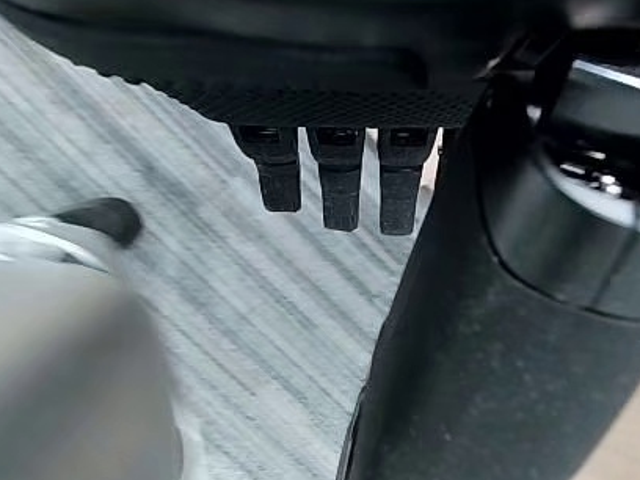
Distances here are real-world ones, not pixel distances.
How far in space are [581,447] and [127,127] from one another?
614 millimetres

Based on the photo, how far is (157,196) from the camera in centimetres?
59.8

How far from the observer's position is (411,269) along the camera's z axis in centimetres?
6.8

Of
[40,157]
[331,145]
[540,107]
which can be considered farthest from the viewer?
[40,157]

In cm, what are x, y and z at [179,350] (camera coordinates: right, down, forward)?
(-16.2, 12.8, 59.5)

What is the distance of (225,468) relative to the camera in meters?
0.602

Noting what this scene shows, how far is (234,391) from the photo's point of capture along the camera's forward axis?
60.8 centimetres

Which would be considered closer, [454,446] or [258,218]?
[454,446]

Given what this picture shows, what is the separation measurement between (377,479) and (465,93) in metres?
0.063

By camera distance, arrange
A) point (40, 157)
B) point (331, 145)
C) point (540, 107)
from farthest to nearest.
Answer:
point (40, 157)
point (331, 145)
point (540, 107)

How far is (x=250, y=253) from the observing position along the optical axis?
62.0 centimetres

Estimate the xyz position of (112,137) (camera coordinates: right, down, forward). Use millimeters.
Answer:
(-242, -123, 590)

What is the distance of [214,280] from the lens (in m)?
0.608

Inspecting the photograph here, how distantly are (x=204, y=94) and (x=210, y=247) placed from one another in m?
0.535

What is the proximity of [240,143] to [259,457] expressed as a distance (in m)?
0.561

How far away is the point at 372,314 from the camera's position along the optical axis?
65.5 centimetres

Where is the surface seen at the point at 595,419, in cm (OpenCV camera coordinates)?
(3.7, 2.4, 6.1)

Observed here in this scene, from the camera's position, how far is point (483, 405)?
64 mm

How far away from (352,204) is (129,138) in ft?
1.611

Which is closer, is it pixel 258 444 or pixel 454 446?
pixel 454 446

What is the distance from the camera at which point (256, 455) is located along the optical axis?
61.1cm

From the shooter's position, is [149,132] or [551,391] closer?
[551,391]
